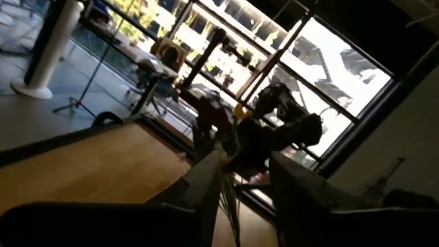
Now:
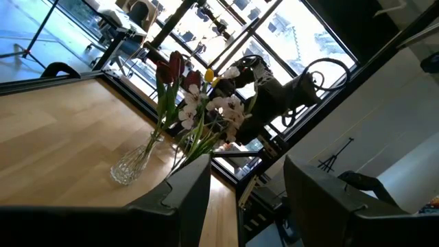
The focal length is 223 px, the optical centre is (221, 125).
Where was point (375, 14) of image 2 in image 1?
[406, 26]
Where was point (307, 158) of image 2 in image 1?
[352, 184]
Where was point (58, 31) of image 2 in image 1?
[103, 81]
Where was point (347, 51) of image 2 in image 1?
[380, 66]
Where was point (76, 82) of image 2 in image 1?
[119, 127]
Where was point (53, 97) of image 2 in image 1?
[101, 143]
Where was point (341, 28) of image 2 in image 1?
[370, 44]
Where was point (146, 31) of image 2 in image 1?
[177, 72]
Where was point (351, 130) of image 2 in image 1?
[399, 151]
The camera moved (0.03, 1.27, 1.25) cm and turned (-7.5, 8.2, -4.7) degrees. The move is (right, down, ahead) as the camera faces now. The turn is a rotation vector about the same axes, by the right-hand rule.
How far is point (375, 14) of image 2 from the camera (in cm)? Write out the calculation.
Match in image 1: (406, 26)
Lens distortion: small
With the camera's turn undone = (406, 26) rotated by (7.5, -8.2, 4.7) degrees = (375, 16)
Shift in y = 16 - 14 = 2 px, too small to triangulate
Estimated depth ~ 311.5 cm
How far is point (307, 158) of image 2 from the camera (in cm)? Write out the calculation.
Match in image 1: (352, 184)
Lens distortion: small
With the camera's turn undone = (352, 184) rotated by (7.5, -8.2, 4.7) degrees = (306, 159)
Shift in x = 306 - 307 = -1 px, too small to triangulate
Estimated depth ~ 373.8 cm
